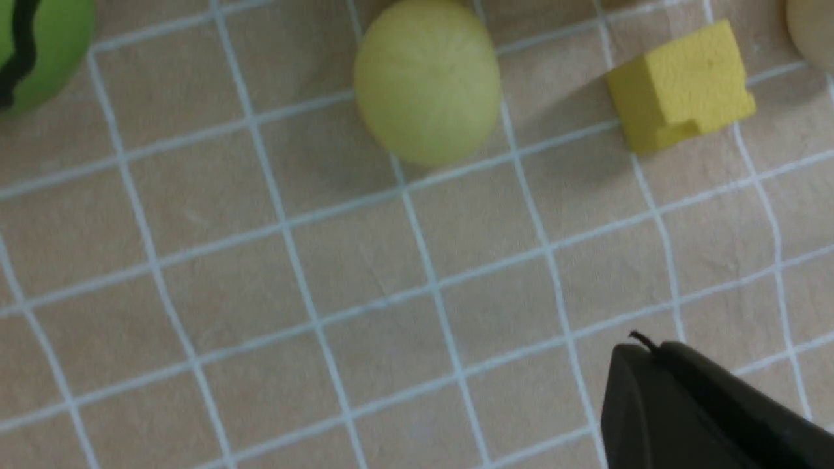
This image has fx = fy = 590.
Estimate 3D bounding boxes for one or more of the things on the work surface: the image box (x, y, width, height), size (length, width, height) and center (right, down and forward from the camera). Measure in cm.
yellow block: [607, 20, 149, 134], [3.7, 3.6, 3.2], [9.9, -5.5, 22.9] cm

